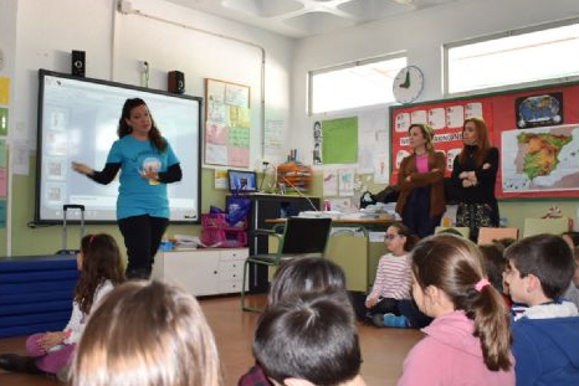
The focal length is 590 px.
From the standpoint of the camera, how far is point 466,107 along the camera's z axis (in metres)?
5.52

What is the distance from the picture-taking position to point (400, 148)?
6.03 m

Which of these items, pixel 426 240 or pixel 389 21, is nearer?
pixel 426 240

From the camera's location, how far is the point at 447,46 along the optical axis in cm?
578

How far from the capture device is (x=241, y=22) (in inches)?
259

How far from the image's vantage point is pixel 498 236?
4203 millimetres

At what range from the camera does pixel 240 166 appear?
21.3ft

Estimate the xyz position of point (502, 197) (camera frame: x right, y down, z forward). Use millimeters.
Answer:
(1934, 45, 5286)

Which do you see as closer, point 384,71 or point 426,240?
point 426,240

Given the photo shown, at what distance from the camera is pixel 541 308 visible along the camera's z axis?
1.59 metres

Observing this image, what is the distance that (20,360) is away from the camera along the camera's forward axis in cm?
297

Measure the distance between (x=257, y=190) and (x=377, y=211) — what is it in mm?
1822

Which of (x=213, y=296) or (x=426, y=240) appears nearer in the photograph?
(x=426, y=240)

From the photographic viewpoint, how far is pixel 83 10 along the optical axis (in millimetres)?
5370

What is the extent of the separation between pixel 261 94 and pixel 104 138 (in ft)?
6.63

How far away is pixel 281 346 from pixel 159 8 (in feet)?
18.0

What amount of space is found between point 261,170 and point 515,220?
9.27 feet

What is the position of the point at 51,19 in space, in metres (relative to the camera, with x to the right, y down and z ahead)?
(-2.02, -1.48, 5.17)

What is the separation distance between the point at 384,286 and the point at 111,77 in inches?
123

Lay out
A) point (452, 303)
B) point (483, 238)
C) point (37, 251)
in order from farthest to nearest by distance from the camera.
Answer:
point (37, 251) > point (483, 238) > point (452, 303)

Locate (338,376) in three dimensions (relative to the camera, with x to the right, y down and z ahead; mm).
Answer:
(80, 298, 959)

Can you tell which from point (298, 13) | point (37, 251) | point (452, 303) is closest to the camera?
point (452, 303)

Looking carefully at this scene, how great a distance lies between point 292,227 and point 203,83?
2264mm
